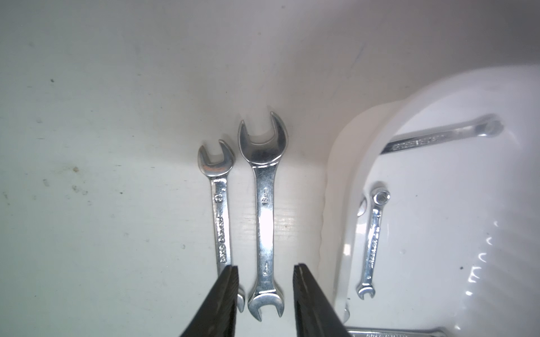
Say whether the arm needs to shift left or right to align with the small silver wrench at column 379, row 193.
right

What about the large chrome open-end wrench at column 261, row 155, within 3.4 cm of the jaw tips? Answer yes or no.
no

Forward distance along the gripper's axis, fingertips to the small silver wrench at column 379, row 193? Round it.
2 in

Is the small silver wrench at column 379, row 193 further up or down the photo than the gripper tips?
up

